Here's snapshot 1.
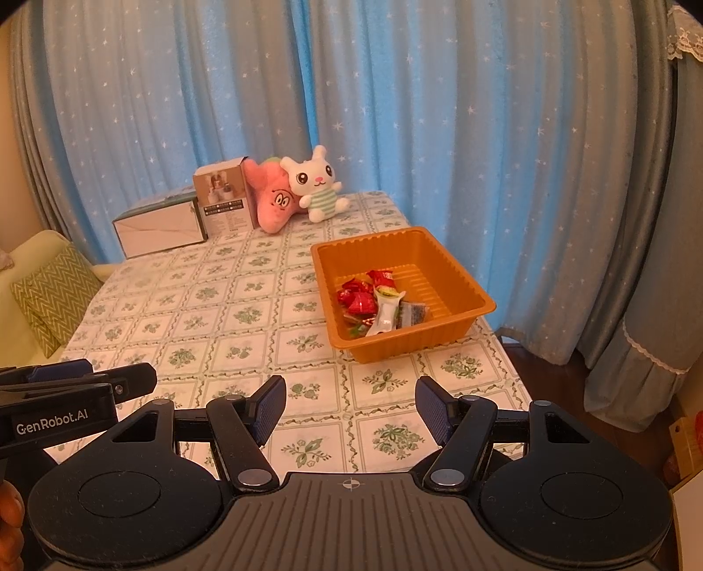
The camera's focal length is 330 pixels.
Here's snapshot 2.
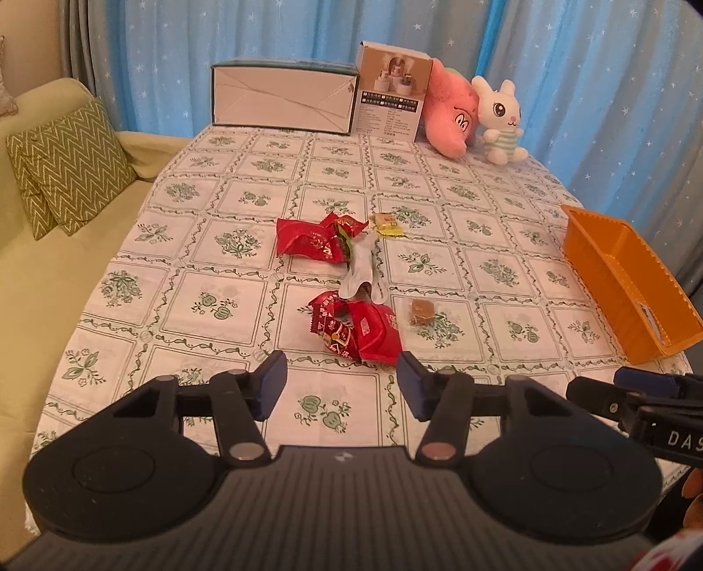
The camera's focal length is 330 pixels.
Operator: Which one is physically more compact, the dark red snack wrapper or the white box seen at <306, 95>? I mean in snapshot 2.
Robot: The dark red snack wrapper
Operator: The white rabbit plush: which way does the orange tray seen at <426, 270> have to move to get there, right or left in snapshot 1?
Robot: Left
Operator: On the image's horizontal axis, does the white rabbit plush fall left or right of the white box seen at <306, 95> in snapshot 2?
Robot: Right
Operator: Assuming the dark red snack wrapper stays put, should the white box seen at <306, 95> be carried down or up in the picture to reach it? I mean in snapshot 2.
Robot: Down
